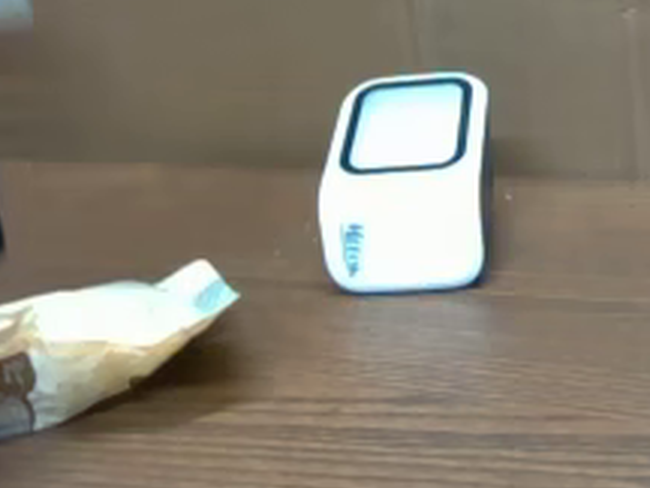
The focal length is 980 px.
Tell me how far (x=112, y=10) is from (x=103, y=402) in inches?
15.24

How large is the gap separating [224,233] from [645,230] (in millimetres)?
275

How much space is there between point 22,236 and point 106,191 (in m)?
0.078

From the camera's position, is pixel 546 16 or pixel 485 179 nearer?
pixel 485 179

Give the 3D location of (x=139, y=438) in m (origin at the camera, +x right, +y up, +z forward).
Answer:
(-0.081, -0.088, 0.468)

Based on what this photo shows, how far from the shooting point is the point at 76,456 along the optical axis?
466mm

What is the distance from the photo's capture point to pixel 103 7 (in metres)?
0.793

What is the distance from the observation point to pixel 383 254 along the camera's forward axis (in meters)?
0.535

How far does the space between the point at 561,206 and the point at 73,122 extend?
1.465ft

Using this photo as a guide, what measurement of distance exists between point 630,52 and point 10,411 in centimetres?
40.0

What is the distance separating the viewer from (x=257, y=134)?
770 millimetres

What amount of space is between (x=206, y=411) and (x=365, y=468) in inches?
3.81

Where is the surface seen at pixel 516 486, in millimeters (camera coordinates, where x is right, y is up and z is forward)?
(76, -96, 382)

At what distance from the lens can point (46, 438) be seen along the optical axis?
48.5 centimetres

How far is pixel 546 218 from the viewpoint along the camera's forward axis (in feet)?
1.961

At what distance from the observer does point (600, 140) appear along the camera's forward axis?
62.5cm

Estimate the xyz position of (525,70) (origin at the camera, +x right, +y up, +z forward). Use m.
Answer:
(0.133, 0.114, 0.631)

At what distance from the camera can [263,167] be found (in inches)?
30.38

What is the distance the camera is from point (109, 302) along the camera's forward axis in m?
0.480
